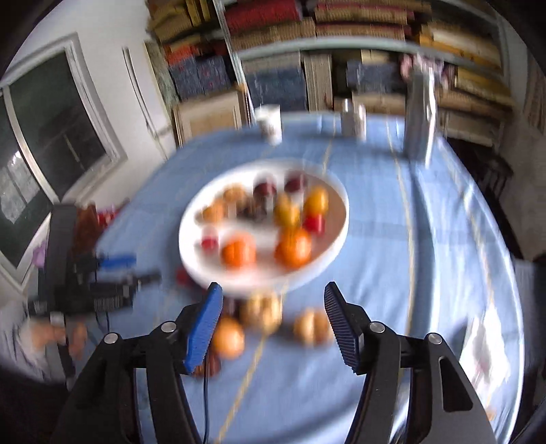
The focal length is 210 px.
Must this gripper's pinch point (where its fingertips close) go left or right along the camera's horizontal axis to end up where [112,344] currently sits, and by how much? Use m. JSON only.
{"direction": "left", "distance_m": 0.066}

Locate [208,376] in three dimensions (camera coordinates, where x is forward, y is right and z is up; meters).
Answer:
(0.178, -0.070, -0.153)

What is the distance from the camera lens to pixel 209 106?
49.10 inches

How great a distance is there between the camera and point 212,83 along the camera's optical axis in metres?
1.235

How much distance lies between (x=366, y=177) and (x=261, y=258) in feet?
0.824

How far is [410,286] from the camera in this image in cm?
21.4

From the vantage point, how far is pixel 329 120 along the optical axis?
0.564m

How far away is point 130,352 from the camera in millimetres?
60

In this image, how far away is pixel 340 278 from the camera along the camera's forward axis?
24.6 centimetres

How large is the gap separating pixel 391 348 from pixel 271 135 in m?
0.570

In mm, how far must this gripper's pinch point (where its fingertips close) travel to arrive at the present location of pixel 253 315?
91

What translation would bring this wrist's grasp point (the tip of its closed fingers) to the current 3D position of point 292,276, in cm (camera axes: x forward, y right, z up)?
(11.3, 2.0, -1.5)

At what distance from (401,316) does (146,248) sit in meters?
0.436

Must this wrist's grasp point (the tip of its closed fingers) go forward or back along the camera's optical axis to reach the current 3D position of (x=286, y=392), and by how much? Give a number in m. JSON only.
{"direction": "forward", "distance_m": 0.040}

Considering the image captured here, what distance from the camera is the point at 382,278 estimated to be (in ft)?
0.759

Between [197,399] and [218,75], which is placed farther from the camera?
[218,75]

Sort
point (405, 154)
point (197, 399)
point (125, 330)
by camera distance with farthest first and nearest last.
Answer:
point (405, 154) → point (125, 330) → point (197, 399)

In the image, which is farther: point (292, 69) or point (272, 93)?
point (272, 93)

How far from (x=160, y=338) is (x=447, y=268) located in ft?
1.031

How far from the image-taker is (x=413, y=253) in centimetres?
24.1

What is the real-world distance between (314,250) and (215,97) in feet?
4.669

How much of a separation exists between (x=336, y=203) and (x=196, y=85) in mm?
1632

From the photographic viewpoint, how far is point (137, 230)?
0.408 meters

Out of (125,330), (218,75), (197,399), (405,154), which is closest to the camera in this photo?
(197,399)

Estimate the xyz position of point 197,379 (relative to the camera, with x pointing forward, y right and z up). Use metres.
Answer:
(0.189, -0.090, -0.171)

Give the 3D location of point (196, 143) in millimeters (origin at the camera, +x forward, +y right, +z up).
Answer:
(684, -285, 325)

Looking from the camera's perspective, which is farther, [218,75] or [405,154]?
[218,75]
